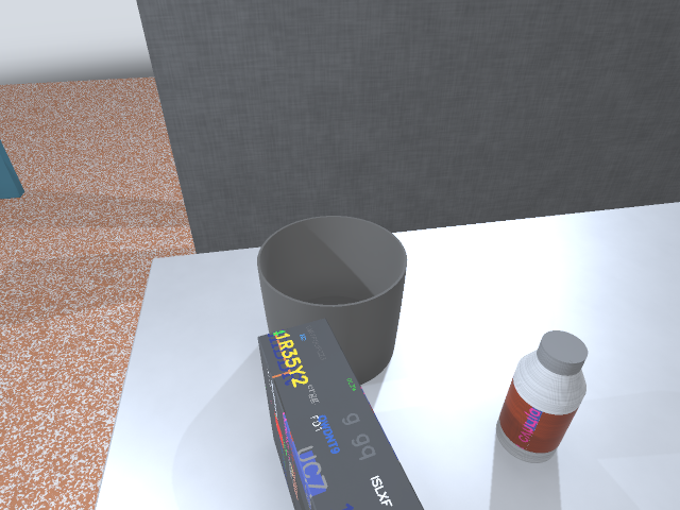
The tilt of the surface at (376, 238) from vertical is 1°.
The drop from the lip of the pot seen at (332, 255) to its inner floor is 10.3 cm.
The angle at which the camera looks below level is 37°.
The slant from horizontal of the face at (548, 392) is 63°.
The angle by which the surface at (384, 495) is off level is 0°.
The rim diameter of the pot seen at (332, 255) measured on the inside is 12.7 cm.
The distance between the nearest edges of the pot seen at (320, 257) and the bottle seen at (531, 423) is 10.5 cm.
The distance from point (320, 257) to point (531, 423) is 24.9 cm.
